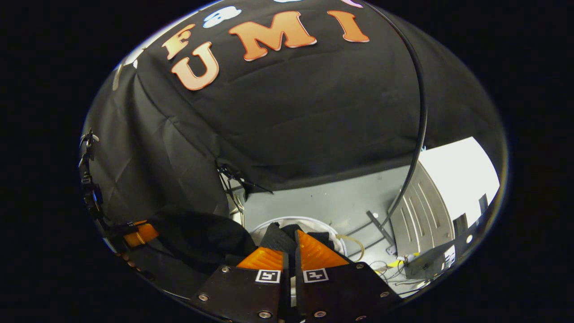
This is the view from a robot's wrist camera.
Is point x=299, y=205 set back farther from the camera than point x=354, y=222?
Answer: yep
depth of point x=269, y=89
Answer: about 663 mm
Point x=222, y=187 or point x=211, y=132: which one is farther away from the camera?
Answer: point x=222, y=187
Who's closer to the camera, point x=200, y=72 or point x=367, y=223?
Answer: point x=200, y=72
